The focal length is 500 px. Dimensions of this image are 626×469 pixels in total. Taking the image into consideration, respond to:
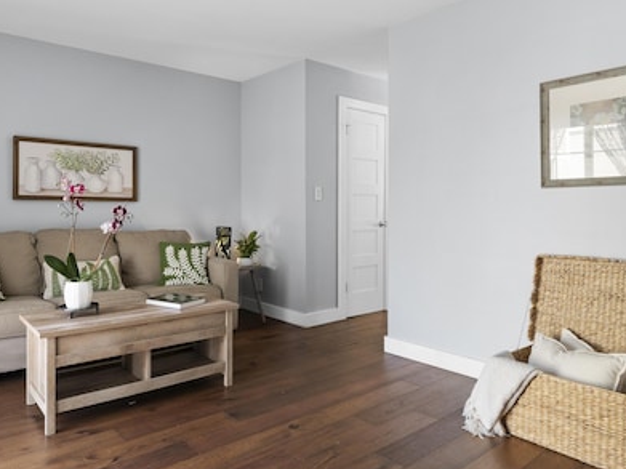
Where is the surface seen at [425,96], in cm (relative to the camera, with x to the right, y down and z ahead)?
(76, -95, 344)

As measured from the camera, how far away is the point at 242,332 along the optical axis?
4.30 metres

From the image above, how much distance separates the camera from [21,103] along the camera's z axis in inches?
146

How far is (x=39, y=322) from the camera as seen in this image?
246 cm

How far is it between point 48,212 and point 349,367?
2.66 metres

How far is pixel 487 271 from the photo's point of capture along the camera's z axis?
3.18m

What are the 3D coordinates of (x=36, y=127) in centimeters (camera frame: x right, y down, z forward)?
(-222, -86, 379)

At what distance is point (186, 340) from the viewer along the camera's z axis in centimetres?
281

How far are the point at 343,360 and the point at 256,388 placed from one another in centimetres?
77

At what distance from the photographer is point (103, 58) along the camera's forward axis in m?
4.14

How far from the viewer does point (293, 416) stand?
8.55ft

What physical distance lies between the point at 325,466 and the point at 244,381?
108 cm

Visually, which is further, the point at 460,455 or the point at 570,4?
the point at 570,4

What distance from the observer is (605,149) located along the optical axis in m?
2.68

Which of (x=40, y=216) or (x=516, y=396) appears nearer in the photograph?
(x=516, y=396)

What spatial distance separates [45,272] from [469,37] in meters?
3.28

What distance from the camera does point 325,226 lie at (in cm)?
463

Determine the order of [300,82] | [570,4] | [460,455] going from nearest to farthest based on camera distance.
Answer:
1. [460,455]
2. [570,4]
3. [300,82]

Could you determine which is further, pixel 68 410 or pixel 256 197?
pixel 256 197

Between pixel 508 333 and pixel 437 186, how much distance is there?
1.01 metres

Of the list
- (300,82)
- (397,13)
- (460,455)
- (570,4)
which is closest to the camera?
(460,455)

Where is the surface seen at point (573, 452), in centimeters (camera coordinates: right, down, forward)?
(110, 92, 227)

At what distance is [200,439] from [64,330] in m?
0.83
